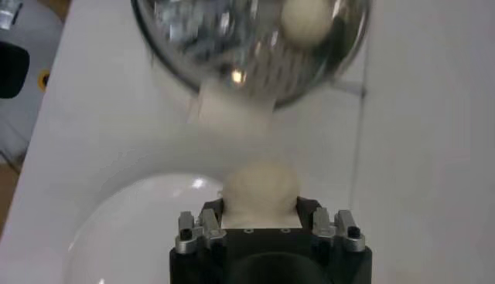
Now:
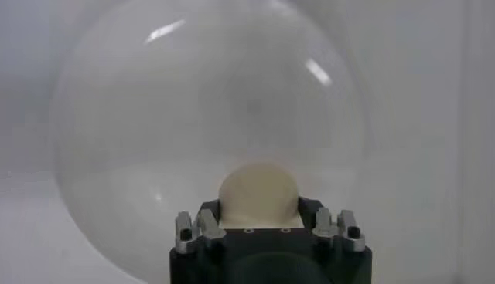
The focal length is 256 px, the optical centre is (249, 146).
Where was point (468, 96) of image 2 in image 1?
hidden
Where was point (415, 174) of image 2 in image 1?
out of view
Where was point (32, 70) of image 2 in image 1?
[66, 211]
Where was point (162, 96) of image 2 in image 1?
[138, 239]
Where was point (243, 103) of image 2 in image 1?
hidden
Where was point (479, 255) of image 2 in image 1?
out of view
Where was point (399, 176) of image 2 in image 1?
out of view
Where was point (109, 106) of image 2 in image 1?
[104, 241]
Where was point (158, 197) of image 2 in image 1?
out of view
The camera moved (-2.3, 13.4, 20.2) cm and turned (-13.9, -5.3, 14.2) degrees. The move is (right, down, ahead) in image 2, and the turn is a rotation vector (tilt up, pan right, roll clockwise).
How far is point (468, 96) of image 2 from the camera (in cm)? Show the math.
Same point in image 1: hidden, so can't triangulate
Depth ~ 35.1 cm
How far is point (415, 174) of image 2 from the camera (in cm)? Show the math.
Same point in image 1: out of view, so can't triangulate
Depth ~ 34.1 cm
